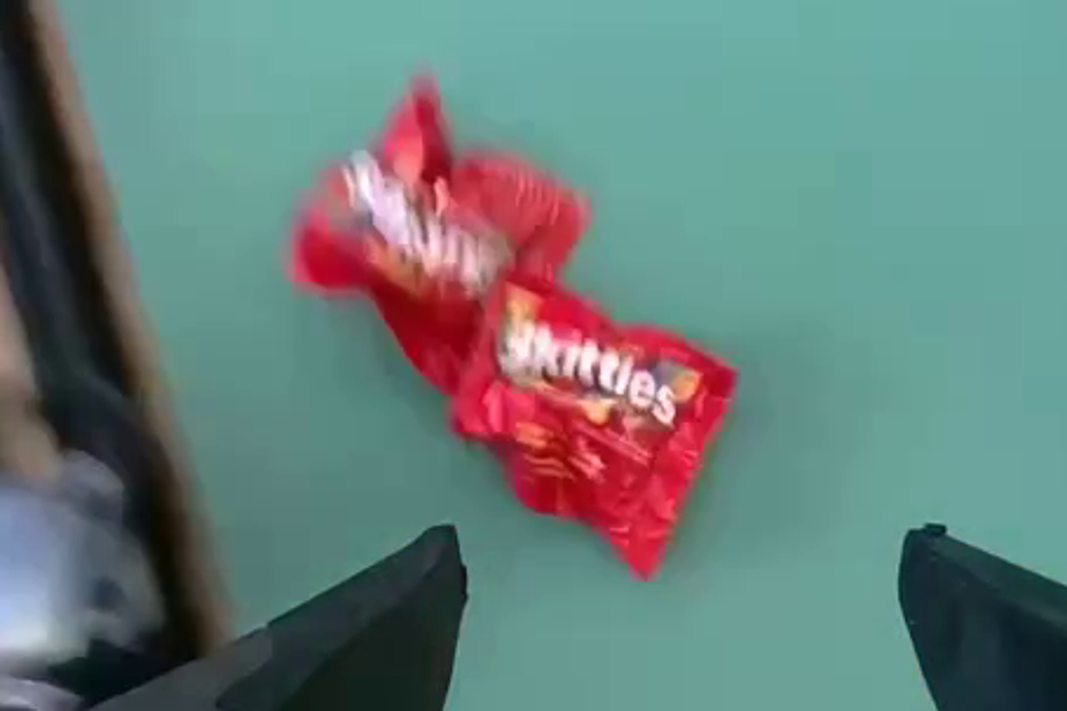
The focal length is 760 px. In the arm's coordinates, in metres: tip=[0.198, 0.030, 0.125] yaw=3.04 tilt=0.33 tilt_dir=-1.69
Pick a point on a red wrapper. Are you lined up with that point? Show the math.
Red wrapper: pixel (592, 397)
Spot straight below the gripper: (648, 487)
Gap right in the picture ≈ -0.017 m
Gap up in the picture ≈ 0.027 m
Picture right, in the arm's axes = (cos(yaw), sin(yaw)) = (cos(3.04), sin(3.04)) = (-0.995, 0.101)
Picture up, in the arm's axes = (-sin(yaw), cos(yaw)) = (-0.101, -0.995)
Move = gap right × picture right + gap up × picture up = -0.017 × (-0.995, 0.101) + 0.027 × (-0.101, -0.995) = (0.014, -0.029) m
Target = tip + move = (0.198, 0.030) + (0.014, -0.029) = (0.212, 0.001) m
Length of the move = √(0.014² + (-0.029)²) = 0.032 m
Lined up (within 0.02 m)? 0.032 ≥ 0.02, so no
